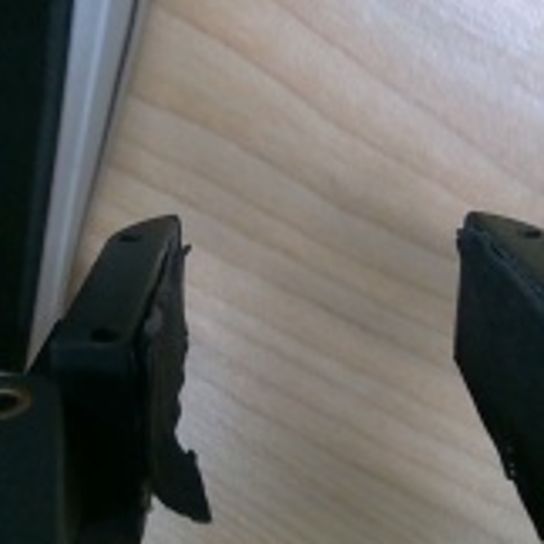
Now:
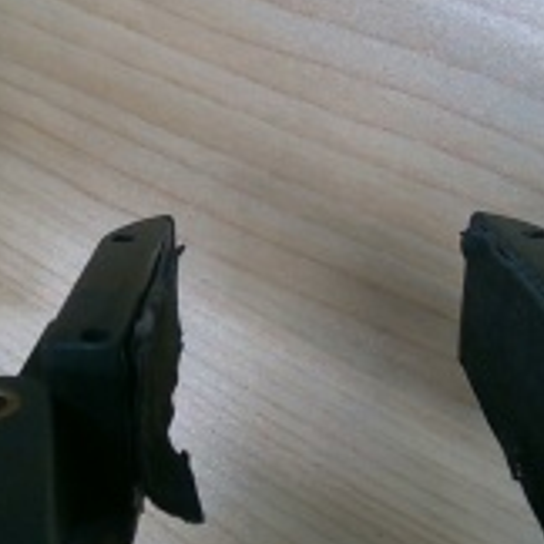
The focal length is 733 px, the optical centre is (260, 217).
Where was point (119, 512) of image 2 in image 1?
on the gripper
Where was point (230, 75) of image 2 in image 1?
[376, 305]
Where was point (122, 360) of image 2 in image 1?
on the gripper
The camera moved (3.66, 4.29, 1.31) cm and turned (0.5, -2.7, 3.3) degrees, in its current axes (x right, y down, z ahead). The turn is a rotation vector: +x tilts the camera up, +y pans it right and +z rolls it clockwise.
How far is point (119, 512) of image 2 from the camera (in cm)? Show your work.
Match in image 1: it moves with the camera, so can't triangulate
Estimated depth: about 7.4 cm
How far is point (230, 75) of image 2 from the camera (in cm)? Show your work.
Match in image 1: (376, 305)
Lens distortion: small
With the camera's turn undone = (376, 305) rotated by (-0.5, 2.7, -3.3) degrees = (417, 304)
Parallax in y = 304 - 75 = 229 px
Pixels from centre = 304 - 217 = 87 px
Depth = (focal length * move down - pixels from centre * move ahead) / parallax = (733 * 4.29 - 87 * 1.31) / 229 = (3144.57 - 113.97) / 229 = 3030.6 / 229 = 13.2 cm
